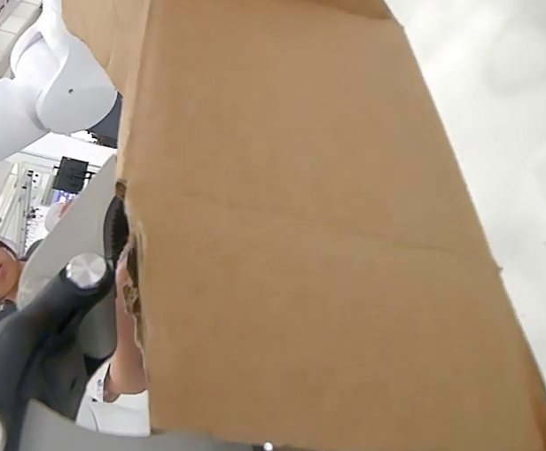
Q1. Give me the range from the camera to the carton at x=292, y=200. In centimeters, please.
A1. Approximately 7.3 cm.

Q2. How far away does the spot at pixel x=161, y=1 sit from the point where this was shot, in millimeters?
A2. Approximately 83 mm.

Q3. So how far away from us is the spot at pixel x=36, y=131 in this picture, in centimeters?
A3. Approximately 39.3 cm.

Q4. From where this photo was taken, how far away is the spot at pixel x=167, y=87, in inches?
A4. Approximately 2.9 in.

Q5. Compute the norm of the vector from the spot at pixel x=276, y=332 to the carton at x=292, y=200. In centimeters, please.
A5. Approximately 2.1 cm.

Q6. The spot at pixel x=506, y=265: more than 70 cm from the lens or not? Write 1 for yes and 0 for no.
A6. 0

